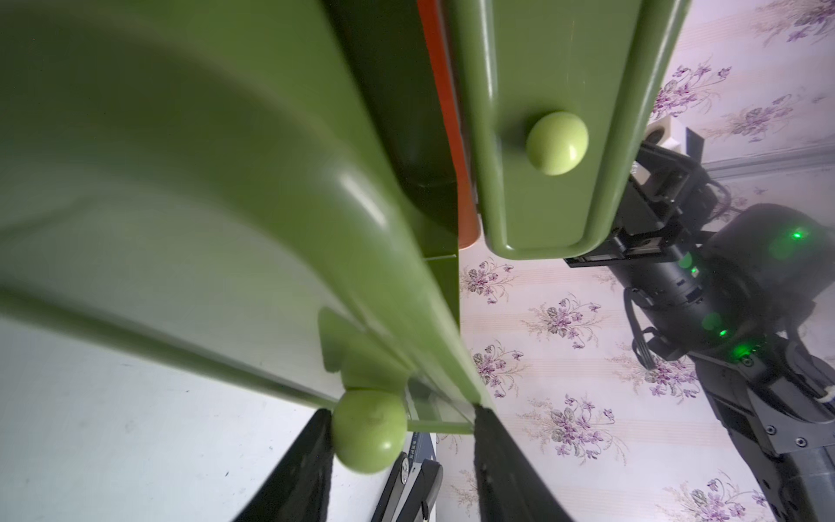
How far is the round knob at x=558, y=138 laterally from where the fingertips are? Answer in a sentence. The TCP must translate sideways to align with the round knob at x=558, y=138, by 5.3 cm to the right.
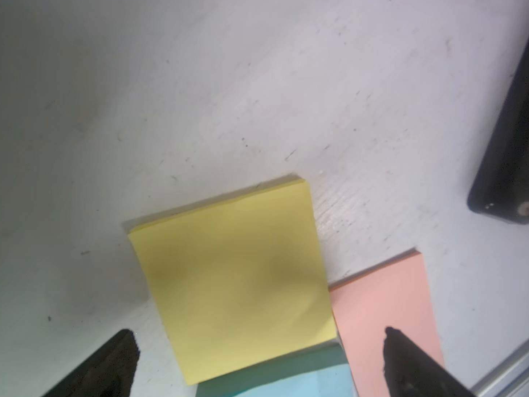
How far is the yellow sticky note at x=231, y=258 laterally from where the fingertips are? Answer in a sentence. The TCP must translate sideways to align with the yellow sticky note at x=231, y=258, by 1.5 cm to the left.
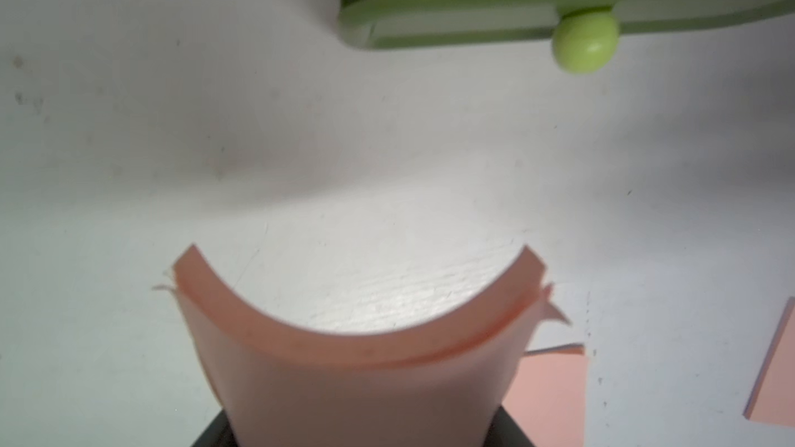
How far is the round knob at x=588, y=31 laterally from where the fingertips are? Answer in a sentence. The TCP must translate sideways to align with the round knob at x=588, y=31, by 8.2 cm to the right.
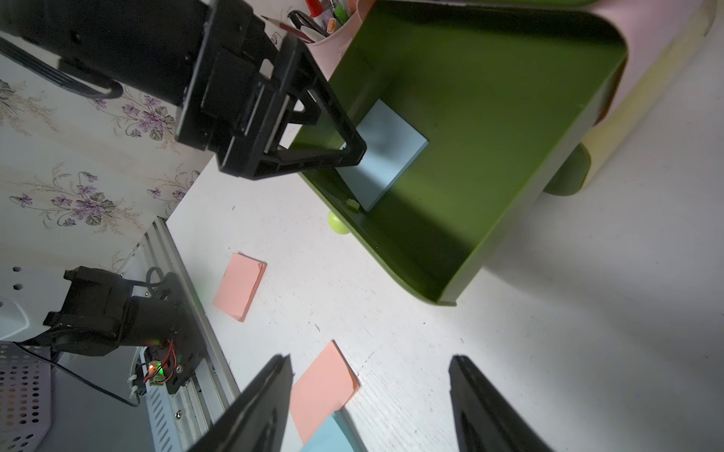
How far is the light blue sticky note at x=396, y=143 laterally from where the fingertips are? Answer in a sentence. The TCP must translate sideways to align with the light blue sticky note at x=396, y=143, by 2.6 cm to the right.
